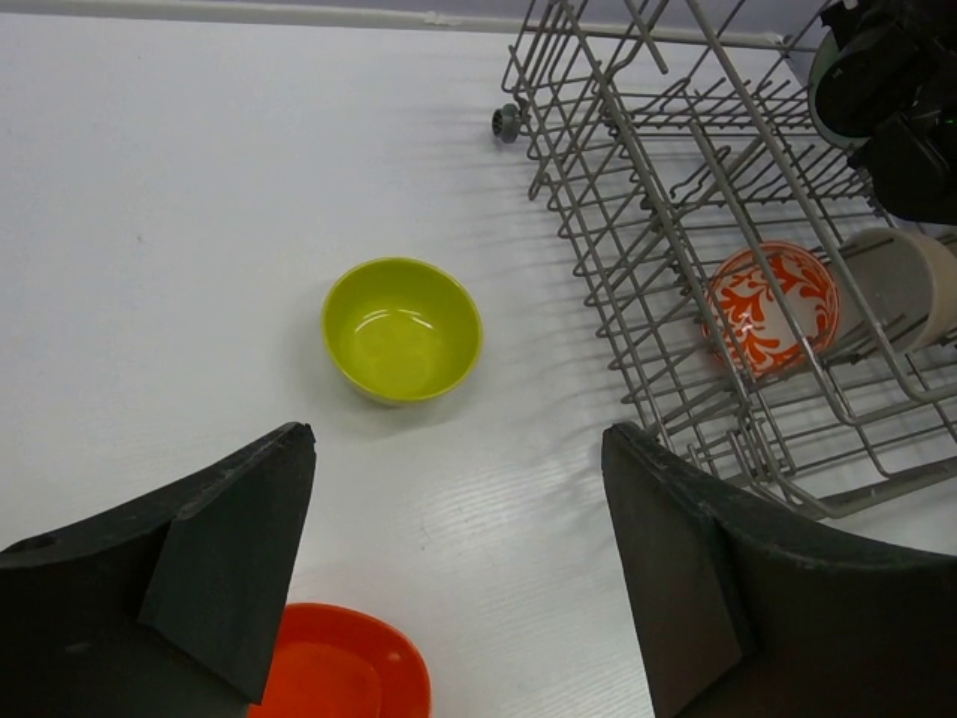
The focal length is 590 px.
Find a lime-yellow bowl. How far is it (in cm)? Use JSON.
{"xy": [399, 322], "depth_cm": 45.7}
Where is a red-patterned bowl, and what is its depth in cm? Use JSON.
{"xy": [739, 287], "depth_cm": 52.5}
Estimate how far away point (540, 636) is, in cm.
39.4
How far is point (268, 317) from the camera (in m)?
0.44
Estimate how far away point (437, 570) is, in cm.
39.5
